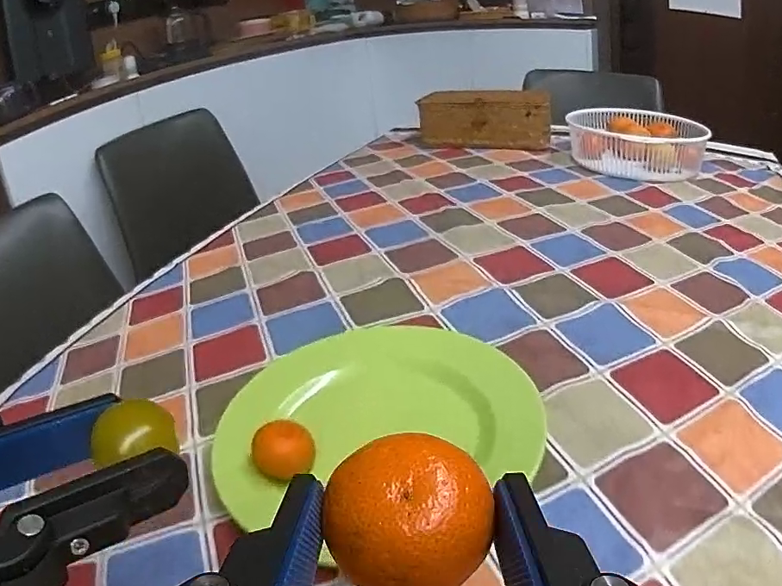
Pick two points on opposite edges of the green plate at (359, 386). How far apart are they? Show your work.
Physical span ≈ 22.2 cm
Edge pixels: (212, 447), (535, 385)
Apparent span = √((535 − 212)² + (447 − 385)²) = 329 px
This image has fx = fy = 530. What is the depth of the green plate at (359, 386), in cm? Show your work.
Distance from the camera = focal length × physical span ÷ apparent span = 530 × 22.2 ÷ 329 = 35.8 cm
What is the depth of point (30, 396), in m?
0.44
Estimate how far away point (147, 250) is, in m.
1.03
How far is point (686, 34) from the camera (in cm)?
176.8
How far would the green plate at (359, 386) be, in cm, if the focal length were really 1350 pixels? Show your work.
Distance from the camera = focal length × physical span ÷ apparent span = 1350 × 22.2 ÷ 329 = 91.1 cm
